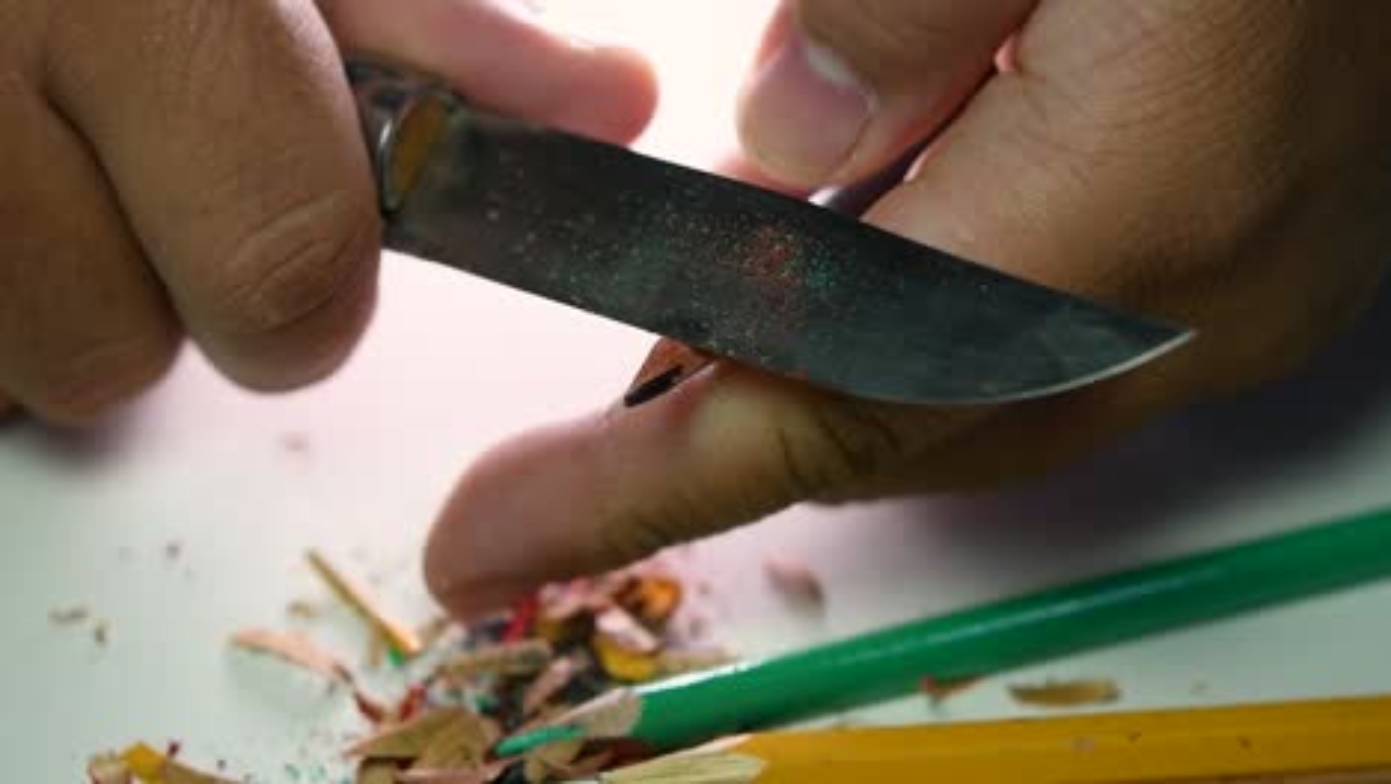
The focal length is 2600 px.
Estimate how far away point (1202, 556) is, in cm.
34.2
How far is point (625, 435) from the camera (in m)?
0.321
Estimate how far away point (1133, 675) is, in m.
0.337
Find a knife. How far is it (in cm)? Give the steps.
Location: (723, 262)
Opposite edges: (373, 155), (1175, 345)
Apparent size = √((1175 − 373)² + (345 − 155)²) = 824 px
True size ≈ 9.5 cm
Depth = focal length × true size / apparent size = 2600 × 9.5 / 824 = 30.0 cm
